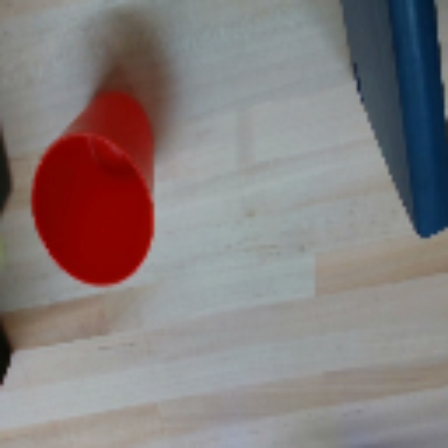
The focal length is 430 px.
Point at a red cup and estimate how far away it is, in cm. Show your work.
Position in the image: (92, 211)
Edge pixels: (33, 189), (148, 189)
Apparent span = 148 − 33 = 115 px
Actual span ≈ 7.9 cm
Depth = focal length × actual span / apparent span = 430 × 7.9 / 115 = 29.5 cm
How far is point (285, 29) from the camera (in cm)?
30.6
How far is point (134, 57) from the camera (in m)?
0.311
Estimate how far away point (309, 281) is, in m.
0.389
